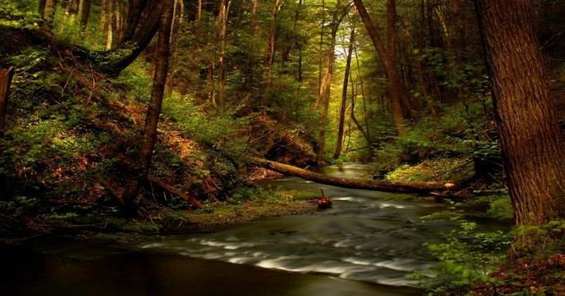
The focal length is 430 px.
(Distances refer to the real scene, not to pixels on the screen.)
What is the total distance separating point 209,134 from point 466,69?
26.0 feet

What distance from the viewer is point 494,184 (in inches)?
371

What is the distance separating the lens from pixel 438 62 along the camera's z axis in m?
8.88

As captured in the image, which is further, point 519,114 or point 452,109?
point 452,109

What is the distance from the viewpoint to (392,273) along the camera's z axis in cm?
676

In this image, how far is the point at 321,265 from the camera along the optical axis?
23.9 ft

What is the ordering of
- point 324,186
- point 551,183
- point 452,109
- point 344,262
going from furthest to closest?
1. point 324,186
2. point 452,109
3. point 344,262
4. point 551,183

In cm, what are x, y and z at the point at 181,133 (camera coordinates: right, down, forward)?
(-313, -46, 1341)

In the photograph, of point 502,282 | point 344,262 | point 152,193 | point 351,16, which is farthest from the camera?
point 351,16

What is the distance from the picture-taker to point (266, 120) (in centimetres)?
2350

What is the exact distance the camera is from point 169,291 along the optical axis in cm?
591

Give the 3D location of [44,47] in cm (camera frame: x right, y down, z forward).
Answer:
(-671, -282, 1219)

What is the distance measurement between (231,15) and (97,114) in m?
18.1

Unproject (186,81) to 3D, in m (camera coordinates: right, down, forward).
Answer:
(-4.75, -3.32, 21.52)

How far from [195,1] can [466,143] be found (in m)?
20.5

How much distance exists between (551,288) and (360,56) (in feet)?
127

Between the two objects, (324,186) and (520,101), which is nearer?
(520,101)

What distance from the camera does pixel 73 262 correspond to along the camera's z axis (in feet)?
22.8

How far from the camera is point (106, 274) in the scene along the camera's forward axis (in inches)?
257

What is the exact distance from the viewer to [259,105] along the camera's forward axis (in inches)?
960

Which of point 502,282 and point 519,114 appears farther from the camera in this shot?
point 519,114

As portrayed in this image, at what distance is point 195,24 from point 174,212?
10148 mm

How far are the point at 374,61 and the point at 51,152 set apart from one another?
29514mm
